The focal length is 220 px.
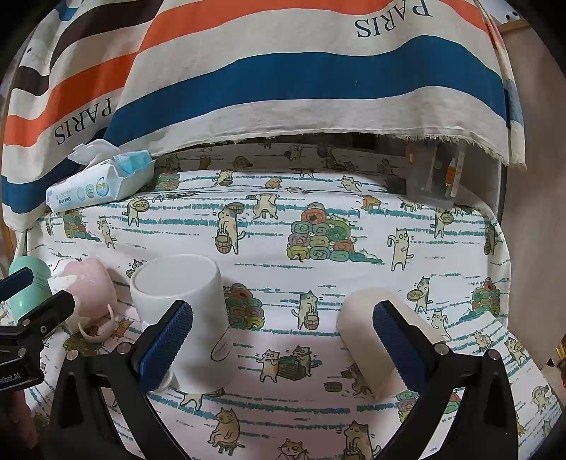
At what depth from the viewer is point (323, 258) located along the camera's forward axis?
0.766 ft

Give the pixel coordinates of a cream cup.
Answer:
(375, 340)

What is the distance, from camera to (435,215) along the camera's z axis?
8.79 inches

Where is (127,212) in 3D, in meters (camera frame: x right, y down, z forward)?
(-0.200, -0.033, 0.225)

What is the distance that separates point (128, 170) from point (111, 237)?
98 mm

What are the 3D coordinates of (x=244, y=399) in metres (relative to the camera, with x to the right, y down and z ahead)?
(-0.034, 0.141, 0.150)

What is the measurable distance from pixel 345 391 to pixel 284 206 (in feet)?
0.632

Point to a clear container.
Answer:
(432, 180)

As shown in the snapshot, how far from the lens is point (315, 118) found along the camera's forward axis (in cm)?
23.0

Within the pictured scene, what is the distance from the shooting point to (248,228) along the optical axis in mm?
227

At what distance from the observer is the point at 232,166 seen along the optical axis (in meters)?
0.355

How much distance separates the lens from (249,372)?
0.181 metres

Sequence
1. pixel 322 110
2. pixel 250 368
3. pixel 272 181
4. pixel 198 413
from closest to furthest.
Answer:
pixel 198 413
pixel 250 368
pixel 322 110
pixel 272 181

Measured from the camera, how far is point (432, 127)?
149 millimetres

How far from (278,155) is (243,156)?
0.059 m

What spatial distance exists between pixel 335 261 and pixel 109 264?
32.5 centimetres

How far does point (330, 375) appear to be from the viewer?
0.579 feet

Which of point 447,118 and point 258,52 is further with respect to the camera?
point 258,52

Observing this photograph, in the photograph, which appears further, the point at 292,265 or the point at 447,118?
the point at 292,265
